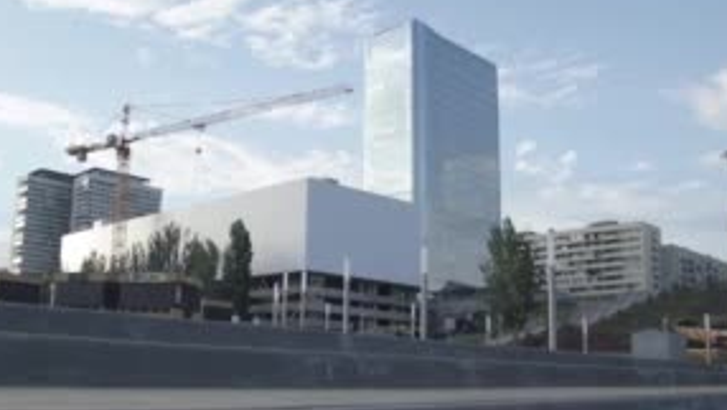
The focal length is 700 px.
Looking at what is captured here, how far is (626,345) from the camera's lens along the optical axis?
60.0m

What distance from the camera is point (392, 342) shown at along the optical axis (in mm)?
10728

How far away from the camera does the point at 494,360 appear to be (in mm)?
9995

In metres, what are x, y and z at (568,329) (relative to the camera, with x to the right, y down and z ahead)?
(19.71, 12.56, 72.46)

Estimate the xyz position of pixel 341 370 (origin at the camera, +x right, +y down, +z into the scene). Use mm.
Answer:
(-259, 1718, 7203)

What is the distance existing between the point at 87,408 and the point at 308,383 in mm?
3889

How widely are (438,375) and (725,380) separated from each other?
10.3 meters

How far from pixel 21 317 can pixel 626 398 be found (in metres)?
5.76

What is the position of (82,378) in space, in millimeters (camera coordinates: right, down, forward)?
(-2033, 1250, 4783)

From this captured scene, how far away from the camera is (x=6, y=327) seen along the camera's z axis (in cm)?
614

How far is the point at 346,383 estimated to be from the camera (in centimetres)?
714

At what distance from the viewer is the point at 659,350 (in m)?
20.5

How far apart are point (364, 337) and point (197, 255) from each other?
67.4m

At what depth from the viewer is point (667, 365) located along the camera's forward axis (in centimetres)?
1423

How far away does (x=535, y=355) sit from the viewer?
12.4 m

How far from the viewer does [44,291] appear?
30622 mm
